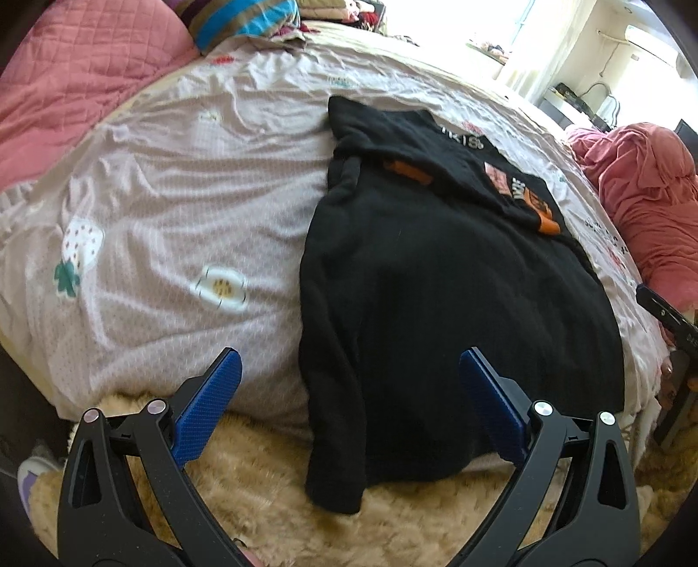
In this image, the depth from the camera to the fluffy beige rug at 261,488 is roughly 0.09 m.
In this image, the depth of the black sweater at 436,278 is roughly 0.18 m.
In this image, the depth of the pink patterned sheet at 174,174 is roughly 0.19 m.
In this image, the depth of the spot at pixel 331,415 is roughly 0.11 m.
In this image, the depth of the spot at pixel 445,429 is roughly 0.13 m.
